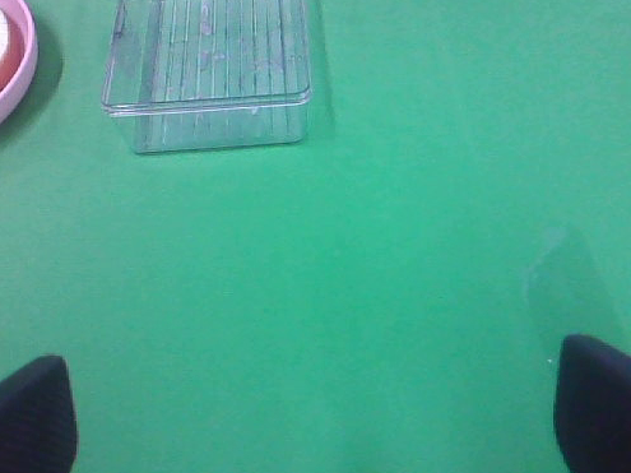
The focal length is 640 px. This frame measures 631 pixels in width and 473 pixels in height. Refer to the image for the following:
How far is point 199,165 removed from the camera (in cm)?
42.5

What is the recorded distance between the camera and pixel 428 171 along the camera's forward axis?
42.3 centimetres

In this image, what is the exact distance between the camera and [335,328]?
36.1cm

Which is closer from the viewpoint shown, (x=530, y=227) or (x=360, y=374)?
(x=360, y=374)

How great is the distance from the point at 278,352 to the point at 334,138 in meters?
0.16

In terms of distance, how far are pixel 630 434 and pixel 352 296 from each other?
275mm

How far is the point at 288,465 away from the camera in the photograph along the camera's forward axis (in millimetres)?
321

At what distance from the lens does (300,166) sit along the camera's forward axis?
0.42 meters

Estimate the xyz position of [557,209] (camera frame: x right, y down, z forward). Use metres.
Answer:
(0.152, -0.017, 0.405)

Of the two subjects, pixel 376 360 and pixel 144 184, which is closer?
pixel 376 360

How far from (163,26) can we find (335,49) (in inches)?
5.43

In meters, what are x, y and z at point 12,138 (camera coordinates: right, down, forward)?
(-0.208, -0.068, 0.437)

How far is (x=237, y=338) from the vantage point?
0.36 m

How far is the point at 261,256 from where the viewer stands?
38.7 cm

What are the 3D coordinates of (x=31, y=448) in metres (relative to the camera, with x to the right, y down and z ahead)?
(-0.045, 0.034, 0.102)

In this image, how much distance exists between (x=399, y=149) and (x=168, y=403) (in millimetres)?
221

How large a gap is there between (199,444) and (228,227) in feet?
0.43

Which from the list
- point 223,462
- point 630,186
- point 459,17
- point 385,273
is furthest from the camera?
point 459,17

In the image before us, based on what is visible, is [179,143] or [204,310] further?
[179,143]

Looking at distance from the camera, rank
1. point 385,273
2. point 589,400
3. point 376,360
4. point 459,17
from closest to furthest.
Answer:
point 589,400 < point 376,360 < point 385,273 < point 459,17

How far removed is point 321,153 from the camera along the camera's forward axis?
1.414 ft

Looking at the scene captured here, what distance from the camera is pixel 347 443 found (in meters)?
0.33
